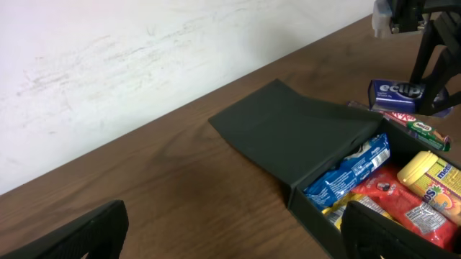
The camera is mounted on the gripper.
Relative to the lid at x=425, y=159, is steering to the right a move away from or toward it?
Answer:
toward
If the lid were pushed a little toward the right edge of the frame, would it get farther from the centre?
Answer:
yes
